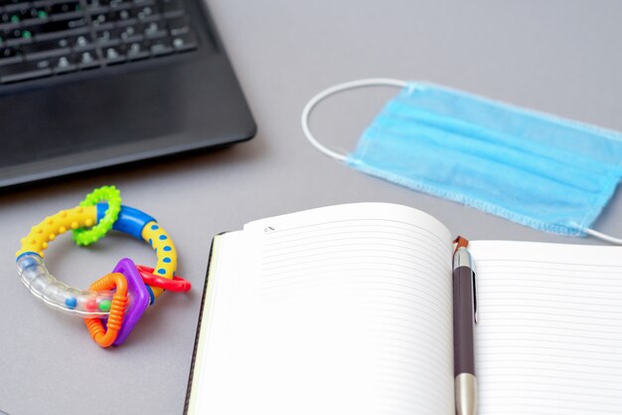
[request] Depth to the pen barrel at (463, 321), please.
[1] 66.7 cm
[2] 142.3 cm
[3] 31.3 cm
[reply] [1] 66.7 cm
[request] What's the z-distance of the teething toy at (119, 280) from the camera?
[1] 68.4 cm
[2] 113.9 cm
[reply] [1] 68.4 cm
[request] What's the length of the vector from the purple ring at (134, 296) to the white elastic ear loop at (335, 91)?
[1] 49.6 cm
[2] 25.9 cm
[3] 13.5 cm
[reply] [2] 25.9 cm
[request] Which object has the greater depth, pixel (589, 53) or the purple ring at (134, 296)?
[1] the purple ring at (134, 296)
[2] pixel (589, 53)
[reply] [2] pixel (589, 53)
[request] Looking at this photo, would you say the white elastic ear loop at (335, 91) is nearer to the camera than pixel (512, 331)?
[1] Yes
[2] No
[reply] [2] No
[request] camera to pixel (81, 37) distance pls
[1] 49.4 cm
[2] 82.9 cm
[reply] [2] 82.9 cm
